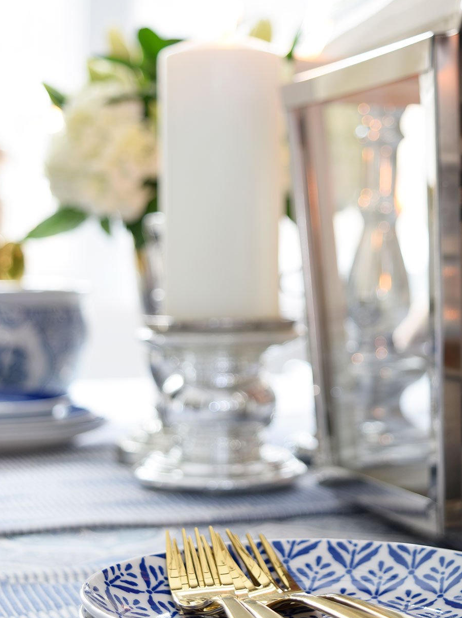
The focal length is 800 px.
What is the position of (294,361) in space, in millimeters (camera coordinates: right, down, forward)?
(112, 91, 1405)

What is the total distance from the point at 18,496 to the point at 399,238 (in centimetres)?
29

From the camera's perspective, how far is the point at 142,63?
718 millimetres

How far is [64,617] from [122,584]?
66mm

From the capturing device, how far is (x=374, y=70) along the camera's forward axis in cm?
41

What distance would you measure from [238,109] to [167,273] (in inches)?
4.8

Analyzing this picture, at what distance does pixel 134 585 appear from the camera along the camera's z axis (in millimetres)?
264

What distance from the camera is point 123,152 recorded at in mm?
670

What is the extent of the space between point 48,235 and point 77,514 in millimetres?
385

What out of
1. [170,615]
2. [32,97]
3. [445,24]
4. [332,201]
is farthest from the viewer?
[32,97]

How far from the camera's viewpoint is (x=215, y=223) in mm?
542

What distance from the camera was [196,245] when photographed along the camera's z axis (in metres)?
0.54

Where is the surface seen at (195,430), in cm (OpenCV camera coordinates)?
(-2, 8, 53)

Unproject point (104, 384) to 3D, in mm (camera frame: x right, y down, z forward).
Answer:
(-174, 104, 1110)

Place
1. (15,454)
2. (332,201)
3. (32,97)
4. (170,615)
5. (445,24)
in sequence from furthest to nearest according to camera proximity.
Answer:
(32,97) > (15,454) > (332,201) > (445,24) > (170,615)

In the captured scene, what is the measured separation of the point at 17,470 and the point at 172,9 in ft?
5.93

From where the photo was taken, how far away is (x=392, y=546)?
293mm

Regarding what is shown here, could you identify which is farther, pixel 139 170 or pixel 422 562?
pixel 139 170

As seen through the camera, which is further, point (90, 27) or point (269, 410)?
point (90, 27)

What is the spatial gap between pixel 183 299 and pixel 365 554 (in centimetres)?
28

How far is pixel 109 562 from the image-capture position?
0.38m

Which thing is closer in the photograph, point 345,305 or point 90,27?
point 345,305

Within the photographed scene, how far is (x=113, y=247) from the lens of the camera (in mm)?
2134
